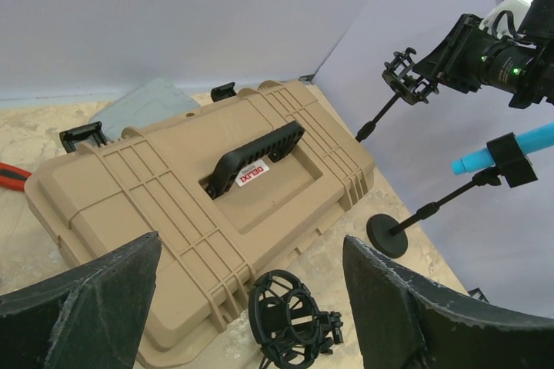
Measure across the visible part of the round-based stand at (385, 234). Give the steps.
Real span ≈ 10.9 cm
Endpoints: (369, 218), (404, 252)
Span in pixels = sqrt((404 - 369)^2 + (252 - 218)^2) = 49 px
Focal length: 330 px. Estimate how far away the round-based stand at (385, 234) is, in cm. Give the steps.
Depth = focal length * real span / span in pixels = 330 * 10.9 / 49 = 73.4 cm
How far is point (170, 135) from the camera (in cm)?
38.8
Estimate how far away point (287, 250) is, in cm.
40.7
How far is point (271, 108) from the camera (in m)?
0.496
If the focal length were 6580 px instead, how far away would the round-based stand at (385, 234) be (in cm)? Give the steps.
Depth = focal length * real span / span in pixels = 6580 * 10.9 / 49 = 1463.7 cm
